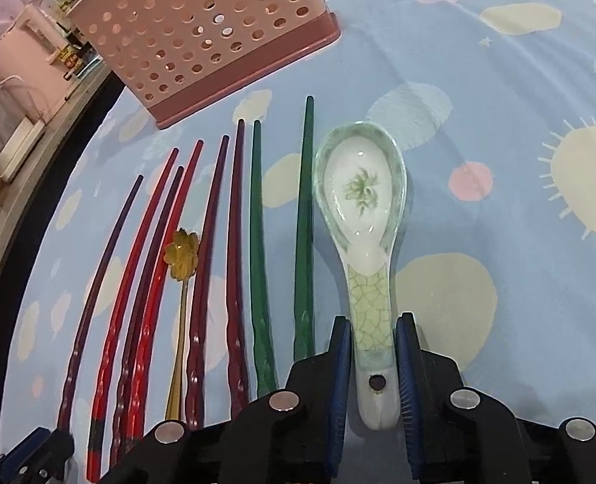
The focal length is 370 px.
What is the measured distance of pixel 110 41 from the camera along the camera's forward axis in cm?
24.5

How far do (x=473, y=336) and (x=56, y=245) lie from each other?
0.385m

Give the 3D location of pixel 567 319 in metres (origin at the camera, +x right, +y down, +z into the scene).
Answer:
(0.083, 0.025, 0.094)

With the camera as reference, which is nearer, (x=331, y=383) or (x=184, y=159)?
(x=331, y=383)

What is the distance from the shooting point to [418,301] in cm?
12.5

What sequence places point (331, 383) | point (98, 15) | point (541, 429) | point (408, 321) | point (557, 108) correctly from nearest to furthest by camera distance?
point (541, 429) < point (331, 383) < point (408, 321) < point (557, 108) < point (98, 15)

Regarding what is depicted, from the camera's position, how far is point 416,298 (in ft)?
0.412

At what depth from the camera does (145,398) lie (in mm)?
169

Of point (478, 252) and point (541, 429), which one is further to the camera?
point (478, 252)

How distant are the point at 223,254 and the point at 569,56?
0.688 ft

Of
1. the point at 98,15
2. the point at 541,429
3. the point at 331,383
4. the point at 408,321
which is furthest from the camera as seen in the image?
the point at 98,15

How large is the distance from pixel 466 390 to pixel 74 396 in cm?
23.8

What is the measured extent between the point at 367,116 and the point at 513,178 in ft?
0.288

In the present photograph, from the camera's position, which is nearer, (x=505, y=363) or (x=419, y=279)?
(x=505, y=363)

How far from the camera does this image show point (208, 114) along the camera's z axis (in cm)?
28.6

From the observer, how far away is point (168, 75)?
277 millimetres

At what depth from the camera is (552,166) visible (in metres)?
0.121

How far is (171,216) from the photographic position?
0.227m

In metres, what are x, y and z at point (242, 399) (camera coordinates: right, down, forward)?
(-0.024, 0.061, 0.138)

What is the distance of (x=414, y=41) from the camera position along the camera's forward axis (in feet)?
0.682

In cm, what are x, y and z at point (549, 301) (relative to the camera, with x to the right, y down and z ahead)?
(7.9, 2.0, 10.0)

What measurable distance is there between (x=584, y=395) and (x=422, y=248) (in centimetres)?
7.9

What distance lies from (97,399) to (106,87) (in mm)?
657
